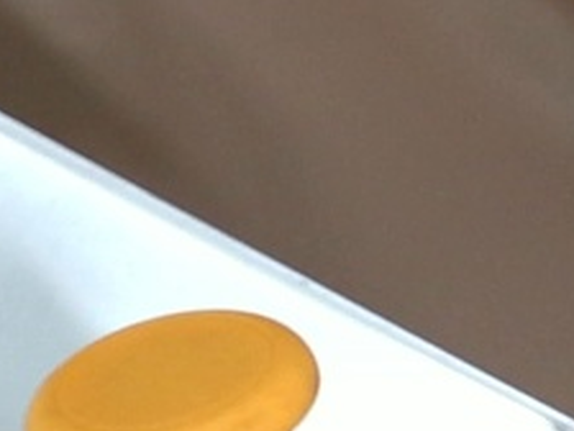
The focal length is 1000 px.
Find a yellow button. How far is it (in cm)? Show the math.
Position in the image: (172, 406)
Endpoints: (27, 430), (317, 381)
Size in the image = √((317 − 27)² + (430 − 381)²) = 294 px
True size ≈ 3.8 cm
Distance = focal length × true size / size in the image = 1000 × 3.8 / 294 = 12.9 cm
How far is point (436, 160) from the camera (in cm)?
48.6
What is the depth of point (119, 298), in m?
0.25
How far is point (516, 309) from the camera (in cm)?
47.8
